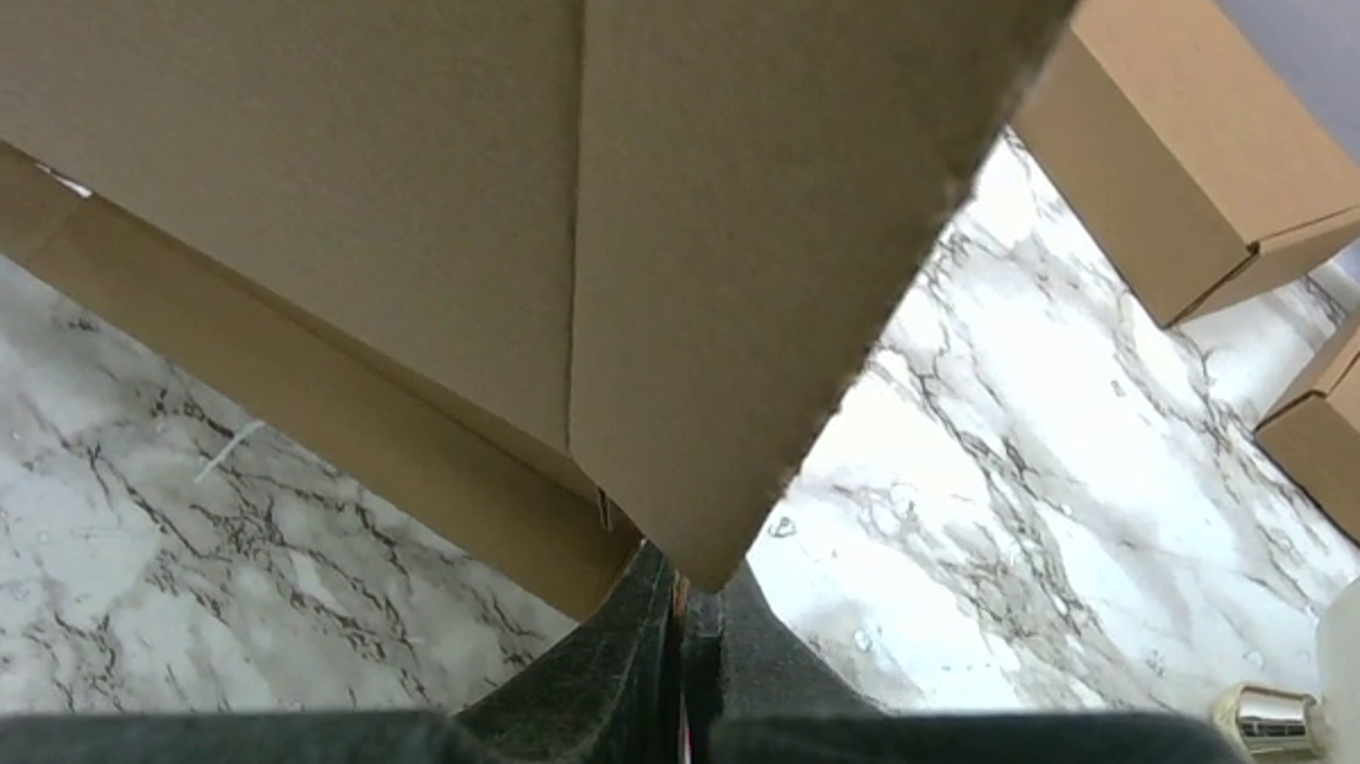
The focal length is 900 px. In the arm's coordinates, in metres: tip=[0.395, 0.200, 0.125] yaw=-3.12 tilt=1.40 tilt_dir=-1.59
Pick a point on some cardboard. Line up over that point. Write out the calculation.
Cardboard: pixel (581, 180)
Spot straight below the gripper: (597, 705)
Offset right in the image ≈ -0.028 m
Offset up in the image ≈ -0.004 m
Image right, in the arm's axes = (cos(yaw), sin(yaw)) = (cos(-3.12), sin(-3.12)) = (-1.000, -0.022)
Image up, in the arm's axes = (-sin(yaw), cos(yaw)) = (0.022, -1.000)
Move = offset right · image right + offset up · image up = -0.028 · (-1.000, -0.022) + (-0.004) · (0.022, -1.000) = (0.028, 0.005) m
Goal = tip + move = (0.395, 0.200) + (0.028, 0.005) = (0.423, 0.205) m
Length of the move = √(0.028² + 0.005²) = 0.028 m
Lined up before the move (within 0.02 m)? 0.028 ≥ 0.02, so no
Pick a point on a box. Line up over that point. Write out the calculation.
Box: pixel (1207, 180)
Spot straight below the gripper: (597, 705)
Offset right in the image ≈ 0.206 m
Offset up in the image ≈ 0.190 m
Image right, in the arm's axes = (cos(yaw), sin(yaw)) = (cos(-3.12), sin(-3.12)) = (-1.000, -0.022)
Image up, in the arm's axes = (-sin(yaw), cos(yaw)) = (0.022, -1.000)
Move = offset right · image right + offset up · image up = 0.206 · (-1.000, -0.022) + 0.190 · (0.022, -1.000) = (-0.202, -0.195) m
Goal = tip + move = (0.395, 0.200) + (-0.202, -0.195) = (0.193, 0.005) m
Length of the move = √((-0.202)² + (-0.195)²) = 0.281 m
Lined up before the move (within 0.02 m)? 0.281 ≥ 0.02, so no
